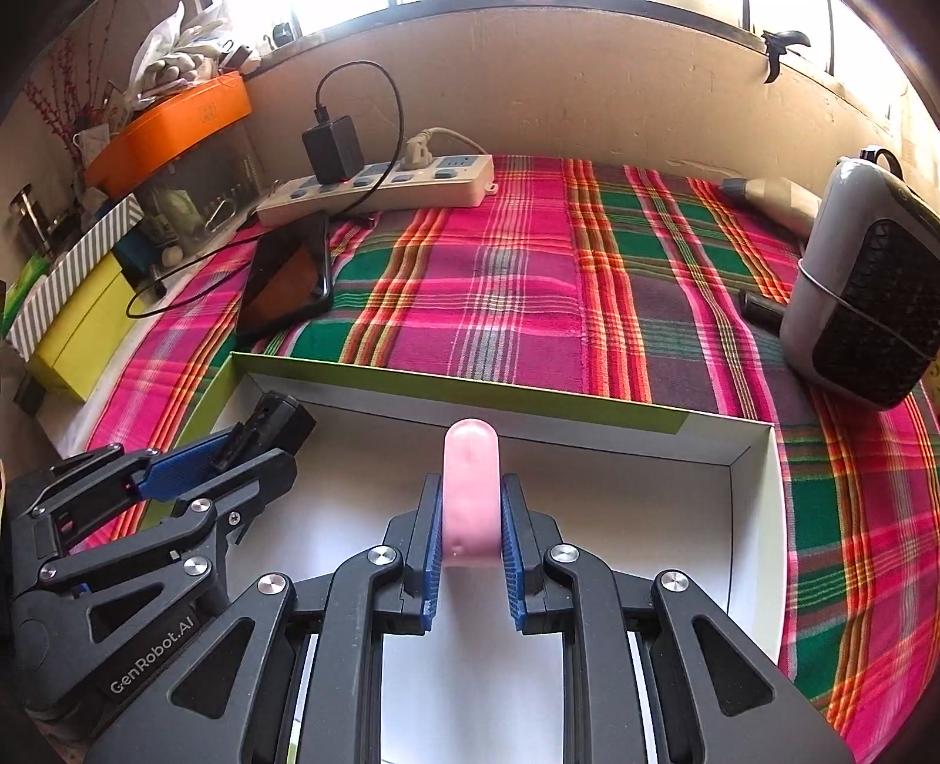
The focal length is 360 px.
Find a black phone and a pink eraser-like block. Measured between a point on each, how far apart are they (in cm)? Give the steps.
Black phone: at (288, 287), depth: about 22.6 cm
Pink eraser-like block: at (471, 523), depth: about 10.3 cm
Difference across the image: about 17.1 cm
Depth difference = 22.6 - 10.3 = 12.3 cm
Straight-line distance = sqrt(difference across the image^2 + depth difference^2) = sqrt(17.1^2 + 12.3^2) = 21.1 cm
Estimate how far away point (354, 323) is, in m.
0.202
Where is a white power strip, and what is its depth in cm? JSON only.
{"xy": [455, 181], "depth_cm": 26.0}
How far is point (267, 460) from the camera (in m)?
0.118
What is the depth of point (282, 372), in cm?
15.5
